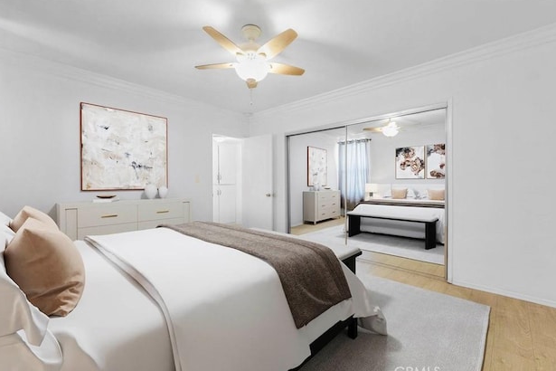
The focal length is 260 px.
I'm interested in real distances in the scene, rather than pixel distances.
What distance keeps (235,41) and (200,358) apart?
259 centimetres

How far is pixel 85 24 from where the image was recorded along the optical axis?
2.28 metres

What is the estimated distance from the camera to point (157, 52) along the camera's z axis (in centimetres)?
273

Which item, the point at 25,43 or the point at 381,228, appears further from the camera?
the point at 381,228

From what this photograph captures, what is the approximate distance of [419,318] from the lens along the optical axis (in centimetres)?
214

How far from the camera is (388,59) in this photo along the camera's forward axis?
2.92 meters

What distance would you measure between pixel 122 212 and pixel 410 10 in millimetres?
3660

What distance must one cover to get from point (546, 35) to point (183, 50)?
11.3ft

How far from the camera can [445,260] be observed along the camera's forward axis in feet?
9.79

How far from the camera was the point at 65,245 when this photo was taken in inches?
44.8

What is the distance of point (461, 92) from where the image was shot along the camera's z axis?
2.83 m

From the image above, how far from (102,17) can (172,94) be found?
1868 millimetres

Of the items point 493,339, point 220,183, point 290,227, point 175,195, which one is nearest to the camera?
point 493,339

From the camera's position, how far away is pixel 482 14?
2.17 metres

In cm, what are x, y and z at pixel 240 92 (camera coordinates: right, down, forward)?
(-58, -143, 400)

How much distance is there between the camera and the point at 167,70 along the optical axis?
10.4 feet

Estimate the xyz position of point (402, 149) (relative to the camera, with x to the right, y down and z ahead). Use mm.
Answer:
(1781, -509, 3679)

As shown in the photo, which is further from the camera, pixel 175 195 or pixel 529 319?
pixel 175 195

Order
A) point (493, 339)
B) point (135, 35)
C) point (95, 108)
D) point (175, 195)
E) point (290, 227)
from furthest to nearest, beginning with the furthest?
point (290, 227) > point (175, 195) > point (95, 108) > point (135, 35) > point (493, 339)

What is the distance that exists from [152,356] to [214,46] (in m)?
2.63

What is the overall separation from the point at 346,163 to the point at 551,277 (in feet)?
8.61

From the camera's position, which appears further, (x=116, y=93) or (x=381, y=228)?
(x=381, y=228)

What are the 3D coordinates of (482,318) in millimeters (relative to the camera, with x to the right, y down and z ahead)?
(1694, 1106, 2127)
